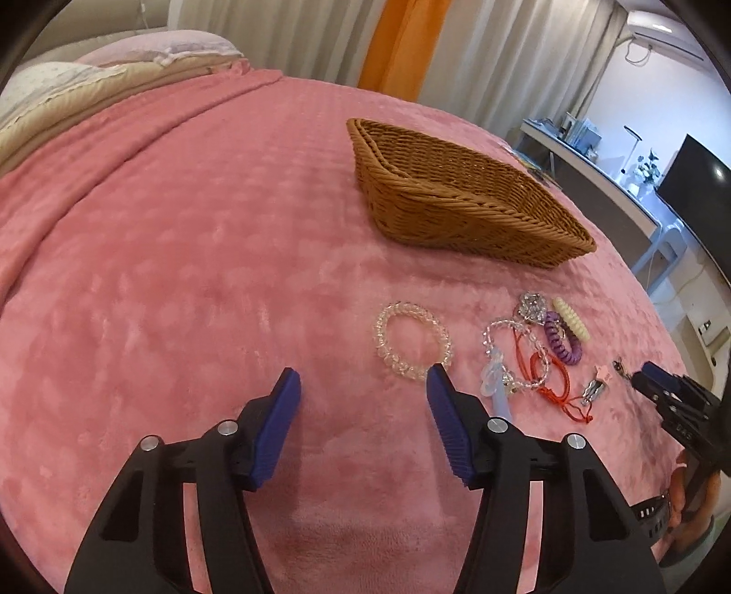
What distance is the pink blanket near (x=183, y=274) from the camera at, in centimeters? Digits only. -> 14.6
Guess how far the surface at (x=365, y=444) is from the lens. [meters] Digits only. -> 0.115
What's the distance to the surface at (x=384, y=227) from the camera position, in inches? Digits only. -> 8.7
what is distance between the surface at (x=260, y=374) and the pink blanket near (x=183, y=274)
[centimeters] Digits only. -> 8.4
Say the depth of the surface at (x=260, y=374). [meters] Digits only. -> 0.123
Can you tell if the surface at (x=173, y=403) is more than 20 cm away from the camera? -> no
